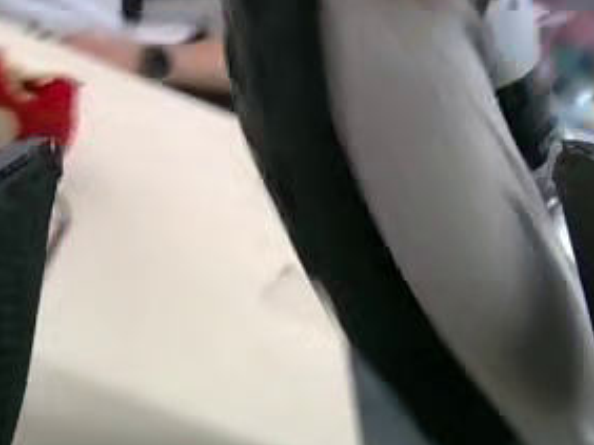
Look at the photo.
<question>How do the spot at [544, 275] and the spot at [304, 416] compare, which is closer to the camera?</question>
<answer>The spot at [544, 275].</answer>
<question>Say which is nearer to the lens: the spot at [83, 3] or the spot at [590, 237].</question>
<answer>The spot at [590, 237].</answer>
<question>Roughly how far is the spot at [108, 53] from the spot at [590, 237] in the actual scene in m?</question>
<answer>0.912 meters.</answer>
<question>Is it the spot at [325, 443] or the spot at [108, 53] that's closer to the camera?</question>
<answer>The spot at [325, 443].</answer>
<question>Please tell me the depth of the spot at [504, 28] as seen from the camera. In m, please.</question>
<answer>0.330 meters.</answer>
